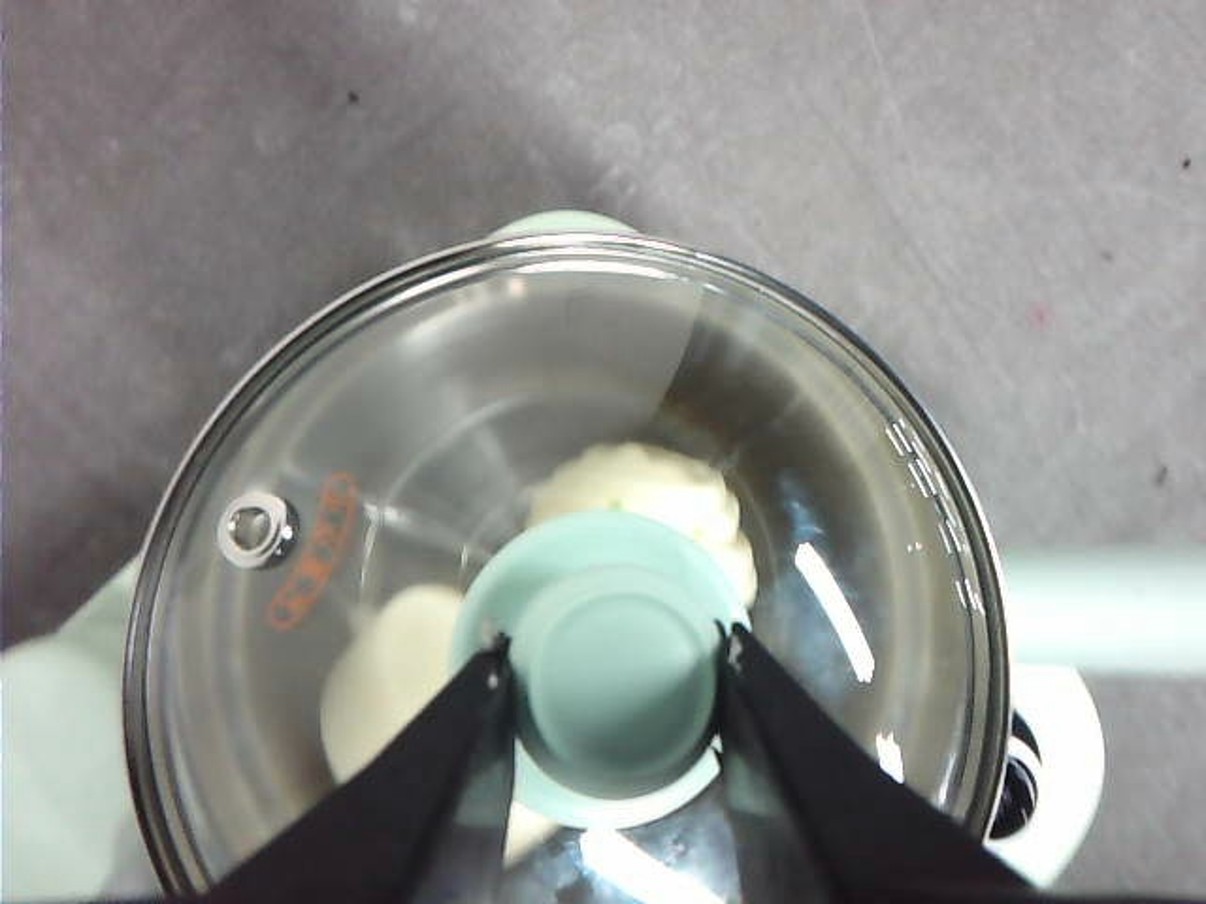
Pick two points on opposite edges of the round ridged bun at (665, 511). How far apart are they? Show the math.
Real size ≈ 4.6 cm
Endpoints: (556, 469), (749, 543)
Size in pixels = √((749 - 556)² + (543 - 469)²) = 207 px
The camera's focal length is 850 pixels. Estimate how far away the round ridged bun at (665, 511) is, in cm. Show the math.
Distance = focal length × real size / size in pixels = 850 × 4.6 / 207 = 18.9 cm
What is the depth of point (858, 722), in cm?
17.4
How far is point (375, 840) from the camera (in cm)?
7.4
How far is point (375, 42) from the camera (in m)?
0.321
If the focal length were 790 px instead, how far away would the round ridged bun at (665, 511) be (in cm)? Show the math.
Distance = focal length × real size / size in pixels = 790 × 4.6 / 207 = 17.6 cm
